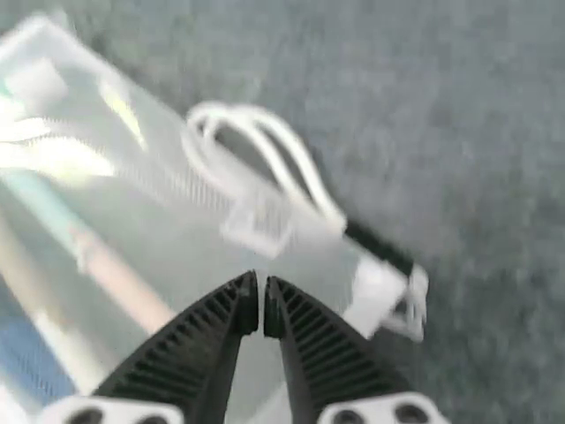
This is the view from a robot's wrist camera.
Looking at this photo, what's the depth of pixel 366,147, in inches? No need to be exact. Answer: About 7 in
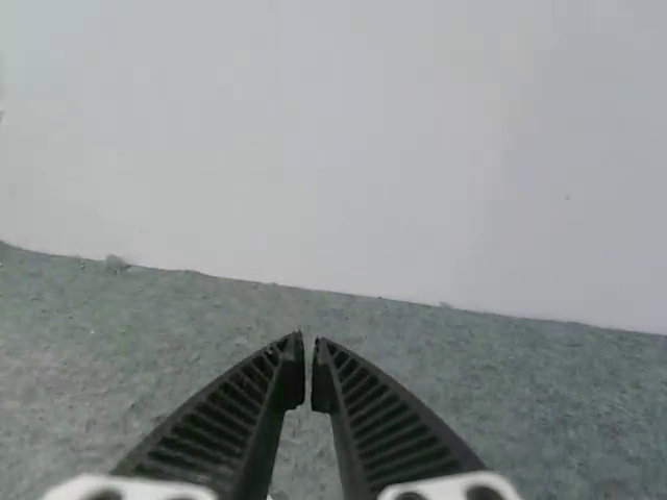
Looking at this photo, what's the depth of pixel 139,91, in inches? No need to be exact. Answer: About 19 in
